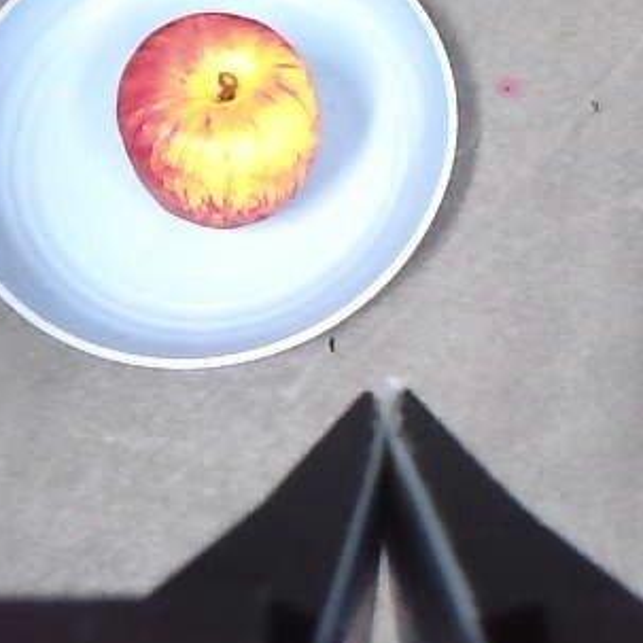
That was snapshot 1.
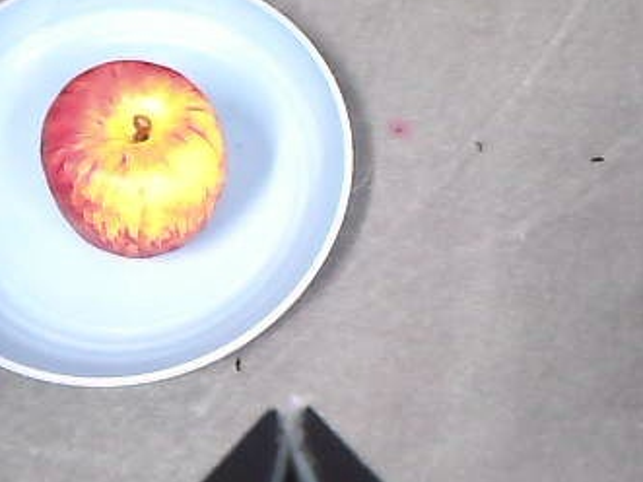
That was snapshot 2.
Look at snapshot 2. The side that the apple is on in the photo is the left.
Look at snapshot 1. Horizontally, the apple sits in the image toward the left.
